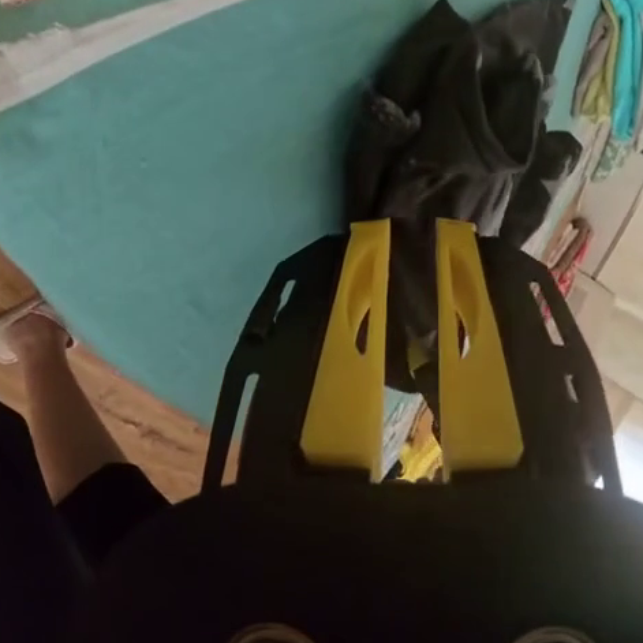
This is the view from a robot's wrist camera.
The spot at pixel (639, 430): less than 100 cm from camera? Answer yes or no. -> No
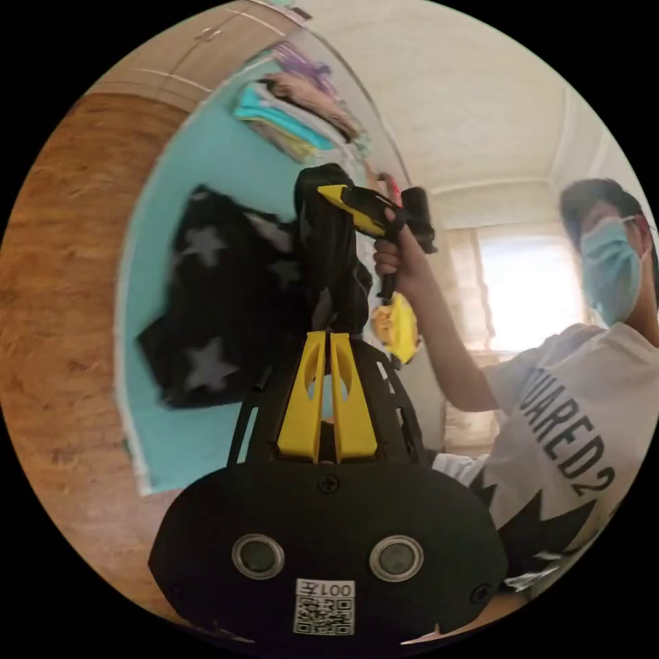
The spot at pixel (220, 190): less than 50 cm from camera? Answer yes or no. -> Yes
